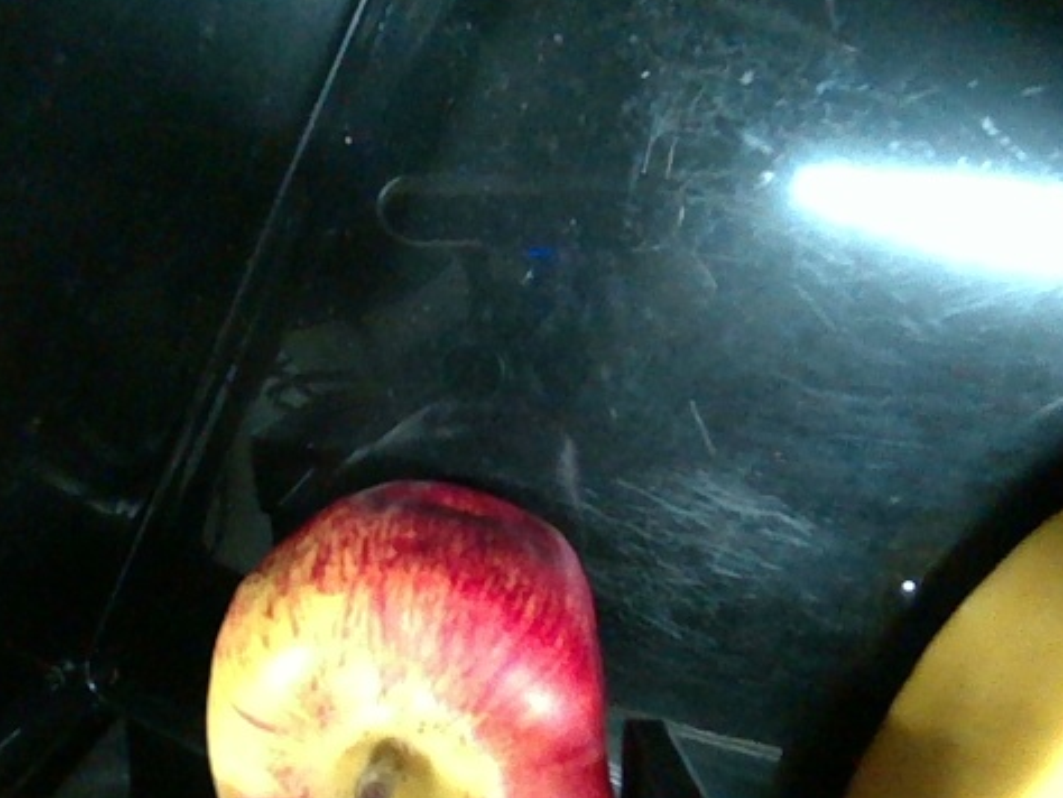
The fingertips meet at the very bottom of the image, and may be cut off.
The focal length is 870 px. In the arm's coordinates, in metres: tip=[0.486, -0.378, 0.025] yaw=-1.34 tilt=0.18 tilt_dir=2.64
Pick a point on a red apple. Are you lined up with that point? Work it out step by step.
Red apple: pixel (411, 747)
Spot straight below the gripper: (374, 770)
Offset right in the image ≈ 0.012 m
Offset up in the image ≈ 0.026 m
Image right, in the arm's axes = (cos(yaw), sin(yaw)) = (cos(-1.34), sin(-1.34)) = (0.229, -0.973)
Image up, in the arm's axes = (-sin(yaw), cos(yaw)) = (0.973, 0.229)
Move = offset right × image right + offset up × image up = 0.012 × (0.229, -0.973) + 0.026 × (0.973, 0.229) = (0.028, -0.006) m
Target = tip + move = (0.486, -0.378) + (0.028, -0.006) = (0.514, -0.384) m
Distance to move = √(0.028² + (-0.006)²) = 0.029 m
Lined up (within 0.02 m)? 0.029 ≥ 0.02, so no
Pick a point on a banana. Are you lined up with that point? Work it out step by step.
Banana: pixel (1017, 772)
Spot straight below the gripper: (374, 770)
Offset right in the image ≈ 0.110 m
Offset up in the image ≈ 0.009 m
Image right, in the arm's axes = (cos(yaw), sin(yaw)) = (cos(-1.34), sin(-1.34)) = (0.229, -0.973)
Image up, in the arm's axes = (-sin(yaw), cos(yaw)) = (0.973, 0.229)
Move = offset right × image right + offset up × image up = 0.110 × (0.229, -0.973) + 0.009 × (0.973, 0.229) = (0.034, -0.105) m
Target = tip + move = (0.486, -0.378) + (0.034, -0.105) = (0.520, -0.483) m
Distance to move = √(0.034² + (-0.105)²) = 0.110 m
Lined up (within 0.02 m)? 0.110 ≥ 0.02, so no
